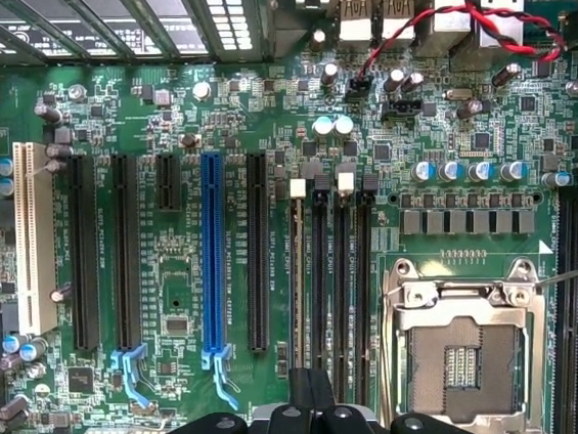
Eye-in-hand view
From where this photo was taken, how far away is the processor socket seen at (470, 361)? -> 7.5 inches.
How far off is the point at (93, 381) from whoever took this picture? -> 7.5 inches, roughly.
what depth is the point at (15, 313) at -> Maybe 7.4 inches.
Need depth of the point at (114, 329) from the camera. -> About 7.5 inches from the camera.
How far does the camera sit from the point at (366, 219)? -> Roughly 7.3 inches.
